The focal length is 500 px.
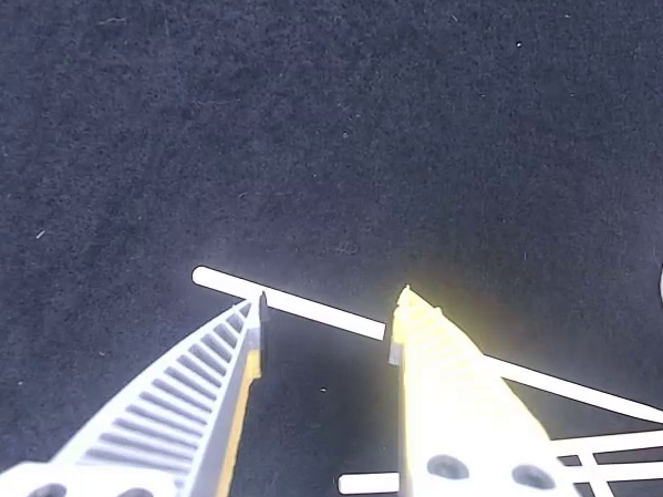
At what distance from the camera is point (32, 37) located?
0.156m

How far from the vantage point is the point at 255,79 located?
0.173 m

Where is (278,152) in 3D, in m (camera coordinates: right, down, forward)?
(-0.018, -0.033, 0.173)

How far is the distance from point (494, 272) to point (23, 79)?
0.172 meters

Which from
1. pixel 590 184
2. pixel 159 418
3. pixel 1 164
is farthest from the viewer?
pixel 590 184

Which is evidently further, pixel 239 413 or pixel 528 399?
pixel 528 399

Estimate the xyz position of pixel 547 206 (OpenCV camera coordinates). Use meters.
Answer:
(0.084, -0.016, 0.197)

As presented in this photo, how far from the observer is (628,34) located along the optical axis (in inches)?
8.46

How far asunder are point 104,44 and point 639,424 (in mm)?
237

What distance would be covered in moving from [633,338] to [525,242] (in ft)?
0.193

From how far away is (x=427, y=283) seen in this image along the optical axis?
7.17 inches

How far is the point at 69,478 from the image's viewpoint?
66 millimetres

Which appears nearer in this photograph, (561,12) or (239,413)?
(239,413)

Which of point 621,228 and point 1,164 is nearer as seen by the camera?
point 1,164

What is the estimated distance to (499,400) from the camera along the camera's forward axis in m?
0.094

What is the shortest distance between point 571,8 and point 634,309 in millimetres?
126

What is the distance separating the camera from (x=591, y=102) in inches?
8.16

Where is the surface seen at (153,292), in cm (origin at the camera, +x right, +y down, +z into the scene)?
(-5.6, 1.4, 15.9)

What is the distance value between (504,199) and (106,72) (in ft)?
0.483

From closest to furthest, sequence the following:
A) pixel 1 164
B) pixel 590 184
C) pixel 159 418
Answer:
pixel 159 418
pixel 1 164
pixel 590 184

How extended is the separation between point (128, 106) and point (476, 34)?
133mm

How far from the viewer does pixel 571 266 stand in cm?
19.7

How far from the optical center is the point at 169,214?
16.2 centimetres
